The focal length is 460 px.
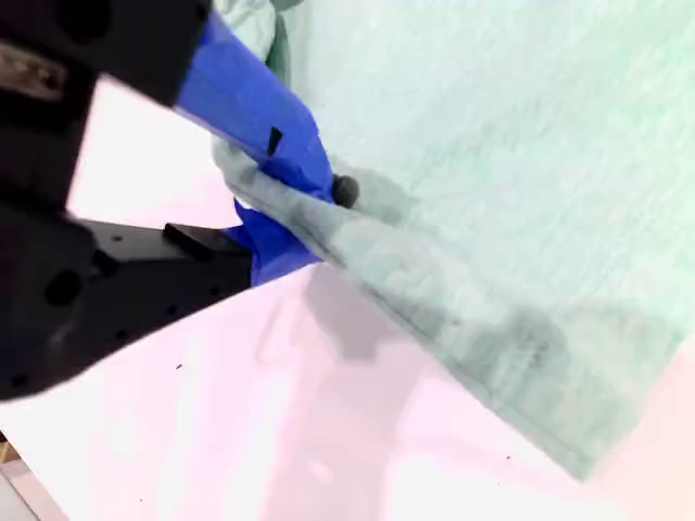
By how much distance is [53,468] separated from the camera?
0.818 feet

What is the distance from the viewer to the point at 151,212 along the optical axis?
0.226 metres

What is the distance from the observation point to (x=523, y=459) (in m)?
0.130

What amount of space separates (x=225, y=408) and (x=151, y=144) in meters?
0.141

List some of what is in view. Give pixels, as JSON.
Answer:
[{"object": "tshirt", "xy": [488, 164]}]

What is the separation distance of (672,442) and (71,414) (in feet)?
0.865

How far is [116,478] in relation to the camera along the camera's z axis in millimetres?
223

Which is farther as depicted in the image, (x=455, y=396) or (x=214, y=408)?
(x=214, y=408)

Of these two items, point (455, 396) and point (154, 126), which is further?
point (154, 126)

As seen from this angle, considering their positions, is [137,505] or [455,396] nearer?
[455,396]

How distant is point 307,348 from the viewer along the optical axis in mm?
172

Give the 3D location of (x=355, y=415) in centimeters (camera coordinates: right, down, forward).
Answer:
(-0.5, 6.1, 16.0)

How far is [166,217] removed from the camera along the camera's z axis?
0.721 ft

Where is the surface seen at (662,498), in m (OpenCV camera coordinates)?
(0.068, 0.064, 0.113)

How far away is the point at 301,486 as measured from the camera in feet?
0.554

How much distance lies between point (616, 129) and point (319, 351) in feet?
0.393

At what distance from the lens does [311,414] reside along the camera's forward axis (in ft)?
0.555

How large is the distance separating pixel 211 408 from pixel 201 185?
105 mm
